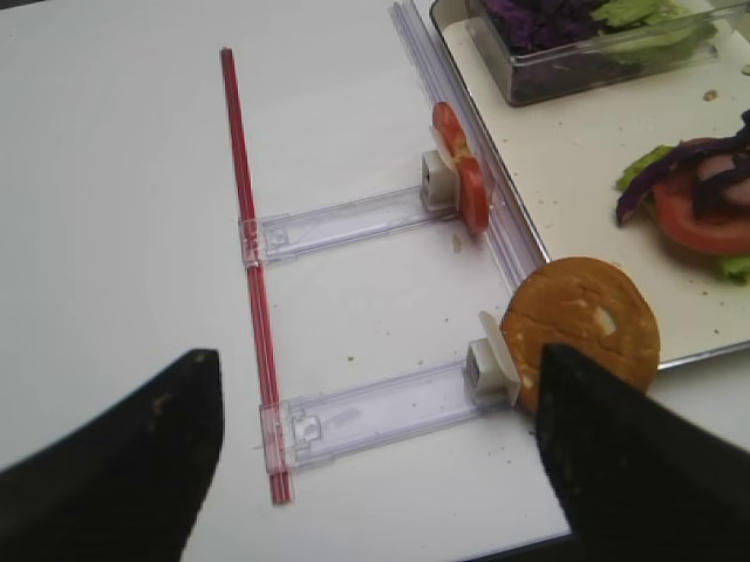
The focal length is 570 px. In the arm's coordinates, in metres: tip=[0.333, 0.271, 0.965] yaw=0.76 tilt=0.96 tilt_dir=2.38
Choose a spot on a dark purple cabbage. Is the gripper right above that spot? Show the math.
Dark purple cabbage: pixel (691, 152)
Going straight down, the gripper lands at: (402, 532)
Error right in the image: about 0.189 m
Error up in the image: about 0.207 m
Image right, in the arm's axes = (cos(yaw), sin(yaw)) = (cos(0.76), sin(0.76)) = (0.725, 0.689)
Image up, in the arm's axes = (-sin(yaw), cos(yaw)) = (-0.689, 0.725)
Move = error right * image right + error up * image up = 0.189 * (0.725, 0.689) + 0.207 * (-0.689, 0.725) = (-0.006, 0.280) m
Target = tip + move = (0.333, 0.271) + (-0.006, 0.280) = (0.327, 0.551) m
Distance to move = sqrt((-0.006)^2 + 0.280^2) = 0.280 m
Lined up (within 0.02 m)? 0.280 >= 0.02, so no
